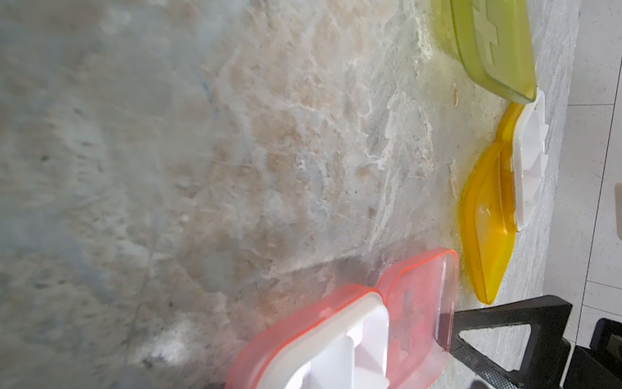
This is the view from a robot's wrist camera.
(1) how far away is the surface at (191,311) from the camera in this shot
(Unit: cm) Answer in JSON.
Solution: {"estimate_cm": 8}
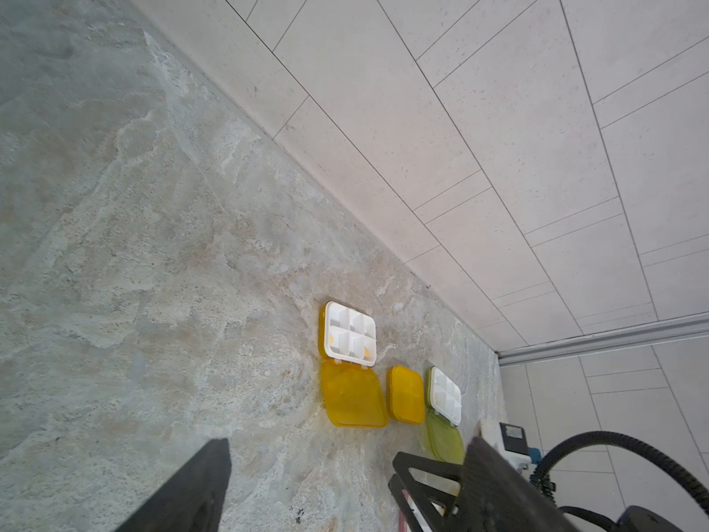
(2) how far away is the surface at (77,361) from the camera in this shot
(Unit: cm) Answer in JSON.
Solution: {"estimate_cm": 19}
